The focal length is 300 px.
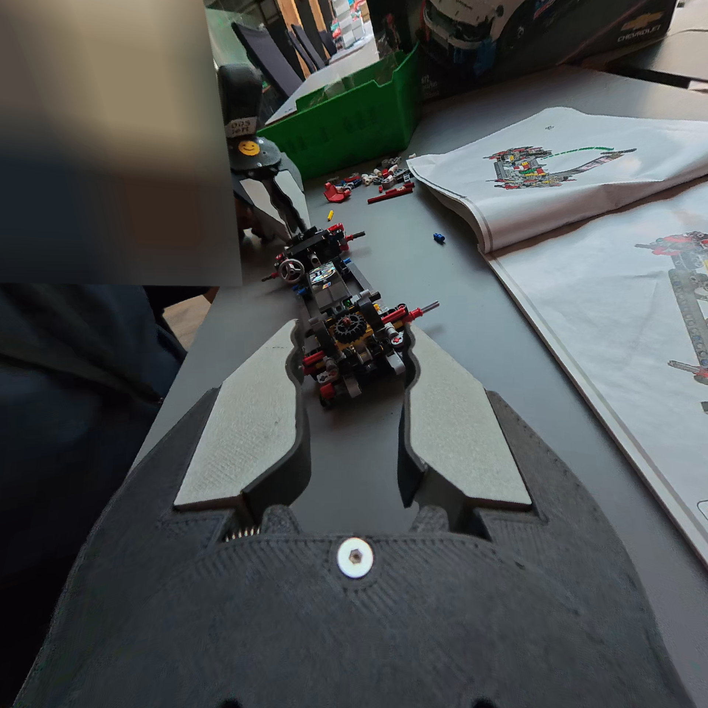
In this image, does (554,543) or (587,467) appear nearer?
(554,543)

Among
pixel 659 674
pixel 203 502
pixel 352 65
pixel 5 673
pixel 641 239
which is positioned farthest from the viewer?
pixel 352 65

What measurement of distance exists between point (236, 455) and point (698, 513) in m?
0.170

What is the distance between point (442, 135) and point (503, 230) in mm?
360

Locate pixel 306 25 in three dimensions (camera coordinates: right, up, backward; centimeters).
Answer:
(-69.8, 487.9, -440.8)

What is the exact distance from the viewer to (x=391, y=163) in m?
0.469

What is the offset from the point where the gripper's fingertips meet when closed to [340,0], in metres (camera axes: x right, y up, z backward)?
(-0.141, 3.596, -2.878)

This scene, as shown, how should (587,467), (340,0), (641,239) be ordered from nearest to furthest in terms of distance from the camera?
(587,467) < (641,239) < (340,0)

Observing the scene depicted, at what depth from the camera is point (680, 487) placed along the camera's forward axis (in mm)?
120

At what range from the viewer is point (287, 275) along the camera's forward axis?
273 mm

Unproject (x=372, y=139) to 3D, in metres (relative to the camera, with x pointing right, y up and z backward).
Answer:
(0.032, 0.363, -0.503)

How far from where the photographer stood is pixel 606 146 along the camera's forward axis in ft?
0.906

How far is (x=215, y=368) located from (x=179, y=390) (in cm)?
4.0

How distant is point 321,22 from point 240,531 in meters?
6.677

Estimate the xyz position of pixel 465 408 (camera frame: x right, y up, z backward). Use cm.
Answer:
(3.2, -1.6, -8.6)

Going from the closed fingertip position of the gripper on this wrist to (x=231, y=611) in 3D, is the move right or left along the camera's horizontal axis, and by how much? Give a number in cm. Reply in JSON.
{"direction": "left", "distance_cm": 1.8}

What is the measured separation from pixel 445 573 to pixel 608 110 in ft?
1.697

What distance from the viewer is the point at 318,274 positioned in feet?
0.761

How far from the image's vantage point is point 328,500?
0.171 meters

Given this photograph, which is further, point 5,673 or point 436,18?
point 436,18

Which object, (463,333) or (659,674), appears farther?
(463,333)

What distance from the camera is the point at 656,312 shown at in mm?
169

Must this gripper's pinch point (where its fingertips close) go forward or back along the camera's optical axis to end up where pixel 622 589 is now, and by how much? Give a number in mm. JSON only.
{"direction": "back", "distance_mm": 103}

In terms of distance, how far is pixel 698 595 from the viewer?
0.340ft

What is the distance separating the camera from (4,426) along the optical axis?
0.727ft

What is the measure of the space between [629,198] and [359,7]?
5.013 m

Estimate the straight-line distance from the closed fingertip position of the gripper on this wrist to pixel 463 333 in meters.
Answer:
0.100
